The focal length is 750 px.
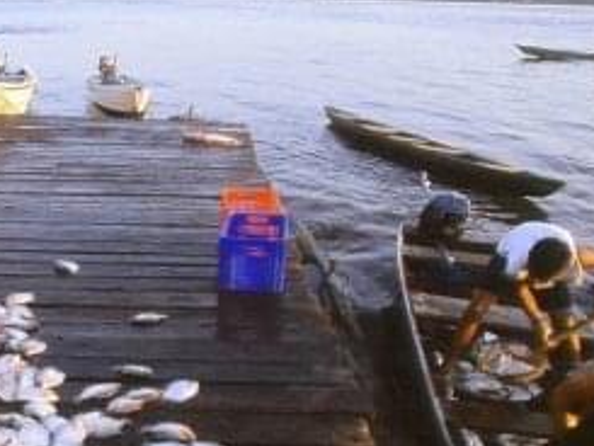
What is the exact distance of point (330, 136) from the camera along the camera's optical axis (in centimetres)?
2719

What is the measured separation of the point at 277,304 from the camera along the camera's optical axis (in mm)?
5891

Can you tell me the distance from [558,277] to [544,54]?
53123mm

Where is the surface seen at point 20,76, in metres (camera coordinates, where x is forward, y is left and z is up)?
(20.89, 7.87, 4.23)

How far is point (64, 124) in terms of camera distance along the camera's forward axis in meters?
13.5

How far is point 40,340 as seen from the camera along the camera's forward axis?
487cm

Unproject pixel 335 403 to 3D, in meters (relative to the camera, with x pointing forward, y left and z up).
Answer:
(4.38, -0.21, -1.04)

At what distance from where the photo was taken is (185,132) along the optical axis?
43.3 feet

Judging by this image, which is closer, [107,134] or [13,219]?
[13,219]

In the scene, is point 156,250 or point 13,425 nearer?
point 13,425

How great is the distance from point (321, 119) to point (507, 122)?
764cm

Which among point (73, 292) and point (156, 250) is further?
point (156, 250)

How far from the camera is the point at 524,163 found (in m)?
25.5

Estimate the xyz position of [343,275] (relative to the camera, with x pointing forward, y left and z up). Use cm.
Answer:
(1403, -76, -97)

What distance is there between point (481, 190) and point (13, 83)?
12435 mm

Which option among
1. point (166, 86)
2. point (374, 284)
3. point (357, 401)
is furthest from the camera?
point (166, 86)

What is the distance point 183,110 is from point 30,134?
20.1 meters

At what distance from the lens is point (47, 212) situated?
26.4ft

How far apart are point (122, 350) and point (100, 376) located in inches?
16.2

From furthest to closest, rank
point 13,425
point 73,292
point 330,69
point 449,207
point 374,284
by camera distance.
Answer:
point 330,69
point 374,284
point 449,207
point 73,292
point 13,425

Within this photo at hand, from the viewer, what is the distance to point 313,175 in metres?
21.9

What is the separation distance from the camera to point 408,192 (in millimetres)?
20403

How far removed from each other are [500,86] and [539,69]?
9285mm
